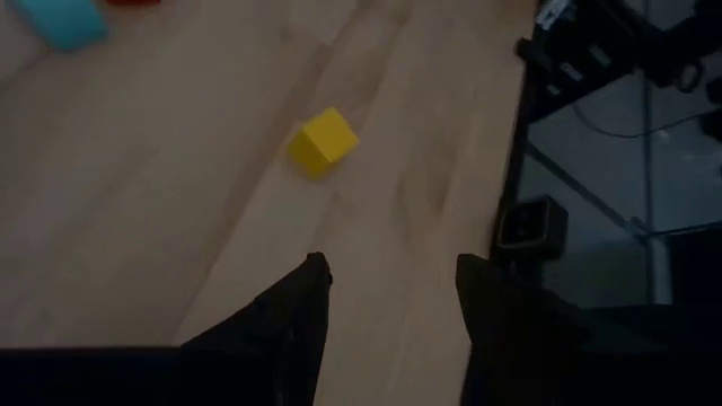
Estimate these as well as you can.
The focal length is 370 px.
Question: I'd like to know the width of the yellow cube @ 324,140. Give it in metres.
Answer: 0.042

Question: What is the distance between the yellow cube @ 324,140 and the light blue block @ 65,20, measured point to point, in metres?
Answer: 0.156

